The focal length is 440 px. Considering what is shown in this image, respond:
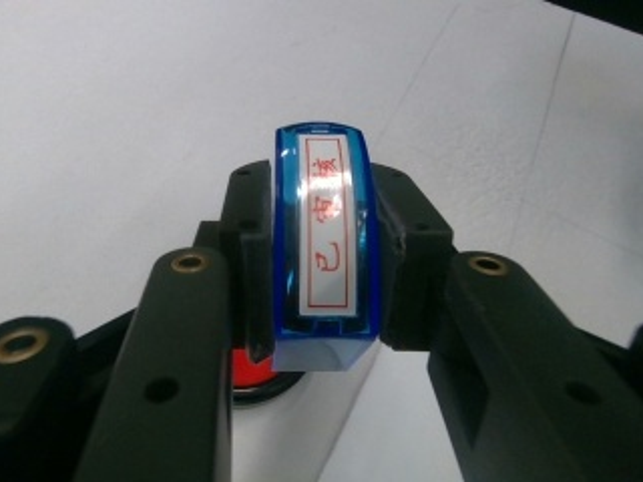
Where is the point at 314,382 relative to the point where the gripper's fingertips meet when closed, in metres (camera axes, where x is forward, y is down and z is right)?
(0.076, 0.064, 0.001)

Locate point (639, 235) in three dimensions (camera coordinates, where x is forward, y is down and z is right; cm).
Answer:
(26.9, -0.3, 18.5)

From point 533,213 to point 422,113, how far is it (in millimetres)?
92

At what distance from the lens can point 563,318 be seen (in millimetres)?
69

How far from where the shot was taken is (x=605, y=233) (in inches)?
10.42

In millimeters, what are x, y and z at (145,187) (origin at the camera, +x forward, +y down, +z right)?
(219, -28, -91)

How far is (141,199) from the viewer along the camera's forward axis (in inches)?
8.44

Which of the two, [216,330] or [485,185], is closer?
[216,330]

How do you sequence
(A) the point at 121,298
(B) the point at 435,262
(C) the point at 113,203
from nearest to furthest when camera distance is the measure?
1. (B) the point at 435,262
2. (A) the point at 121,298
3. (C) the point at 113,203

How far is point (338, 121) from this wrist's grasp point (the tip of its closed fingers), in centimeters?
17.9

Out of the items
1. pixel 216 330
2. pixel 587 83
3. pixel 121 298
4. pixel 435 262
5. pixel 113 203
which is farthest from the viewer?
pixel 587 83

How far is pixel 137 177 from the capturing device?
221 mm

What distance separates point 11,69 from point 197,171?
136 millimetres

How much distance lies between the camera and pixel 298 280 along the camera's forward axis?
0.094 metres

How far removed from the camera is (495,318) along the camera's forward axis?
0.068m

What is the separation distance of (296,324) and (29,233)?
6.50 inches

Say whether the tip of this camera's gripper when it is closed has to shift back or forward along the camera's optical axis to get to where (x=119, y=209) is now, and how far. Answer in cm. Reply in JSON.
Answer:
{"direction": "forward", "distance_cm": 10.1}

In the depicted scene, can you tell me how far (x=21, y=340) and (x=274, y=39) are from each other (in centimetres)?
29.1

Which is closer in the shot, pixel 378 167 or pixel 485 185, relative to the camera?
pixel 378 167

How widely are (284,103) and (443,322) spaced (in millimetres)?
217

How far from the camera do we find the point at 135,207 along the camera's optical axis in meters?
0.211

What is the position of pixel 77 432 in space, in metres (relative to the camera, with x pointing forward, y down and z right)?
(0.060, 0.028, -0.036)

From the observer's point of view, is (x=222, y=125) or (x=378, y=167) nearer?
(x=378, y=167)

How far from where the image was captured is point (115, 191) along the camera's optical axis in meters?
0.214

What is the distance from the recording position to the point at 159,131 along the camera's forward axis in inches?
9.44

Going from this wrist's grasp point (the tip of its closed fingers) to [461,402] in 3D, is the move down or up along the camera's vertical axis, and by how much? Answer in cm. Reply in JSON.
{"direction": "down", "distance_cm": 3.3}

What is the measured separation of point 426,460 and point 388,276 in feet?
0.395
